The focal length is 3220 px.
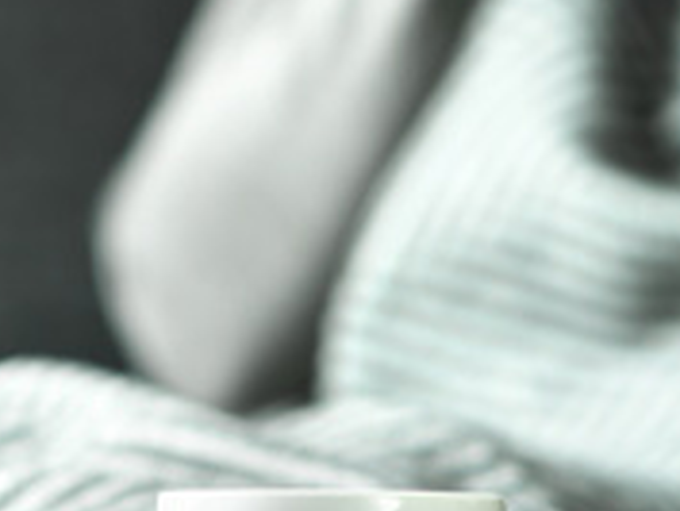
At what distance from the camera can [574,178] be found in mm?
1300

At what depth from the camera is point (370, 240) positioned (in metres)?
1.38

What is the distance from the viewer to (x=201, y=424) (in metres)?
0.91

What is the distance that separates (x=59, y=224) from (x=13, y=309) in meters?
0.05

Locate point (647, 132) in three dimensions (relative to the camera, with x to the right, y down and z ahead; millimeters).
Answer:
(127, -51, 1351)

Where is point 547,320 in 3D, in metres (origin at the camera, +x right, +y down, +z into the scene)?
(0.08, 0.03, 1.32)

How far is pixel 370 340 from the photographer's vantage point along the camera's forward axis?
1354 mm

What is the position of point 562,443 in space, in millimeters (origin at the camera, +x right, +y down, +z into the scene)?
(89, 76, 1309)

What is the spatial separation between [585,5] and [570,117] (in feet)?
0.23

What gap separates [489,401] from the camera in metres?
1.33

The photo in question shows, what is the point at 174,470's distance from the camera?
88 cm

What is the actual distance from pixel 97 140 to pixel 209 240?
17 centimetres

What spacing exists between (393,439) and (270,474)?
0.08 m

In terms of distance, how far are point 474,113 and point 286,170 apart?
4.1 inches

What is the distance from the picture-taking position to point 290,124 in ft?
4.69

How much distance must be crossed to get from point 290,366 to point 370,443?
521 millimetres

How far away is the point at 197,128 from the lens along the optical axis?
145cm

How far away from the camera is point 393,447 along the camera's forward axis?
0.94 m
